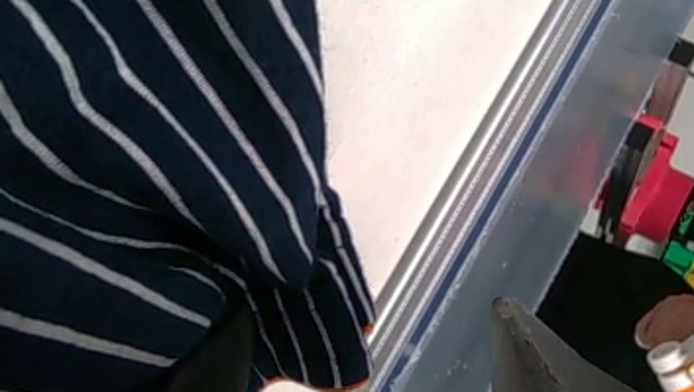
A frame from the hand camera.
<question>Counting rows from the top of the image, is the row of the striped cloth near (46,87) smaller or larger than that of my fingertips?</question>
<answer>The row number is smaller for the striped cloth near (46,87).</answer>
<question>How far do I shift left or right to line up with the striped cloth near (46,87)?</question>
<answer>To line the gripper up with the striped cloth near (46,87), it needs to move 2.8cm to the left.</answer>
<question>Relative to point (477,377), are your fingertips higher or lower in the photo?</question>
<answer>In the photo, the fingertips appear higher than point (477,377).</answer>
